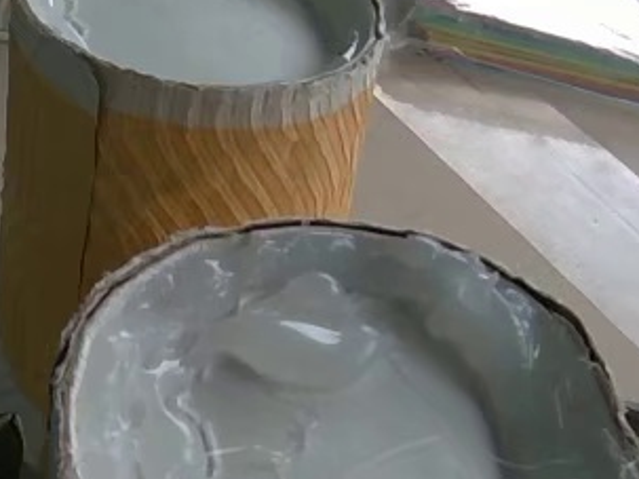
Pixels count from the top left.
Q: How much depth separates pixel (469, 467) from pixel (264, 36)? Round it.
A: 5 centimeters
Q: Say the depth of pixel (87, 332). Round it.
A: 7 centimeters
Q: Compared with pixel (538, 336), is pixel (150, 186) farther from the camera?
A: yes
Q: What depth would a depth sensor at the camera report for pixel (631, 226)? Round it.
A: 25 centimeters
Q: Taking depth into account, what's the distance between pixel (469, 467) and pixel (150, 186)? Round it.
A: 6 centimeters
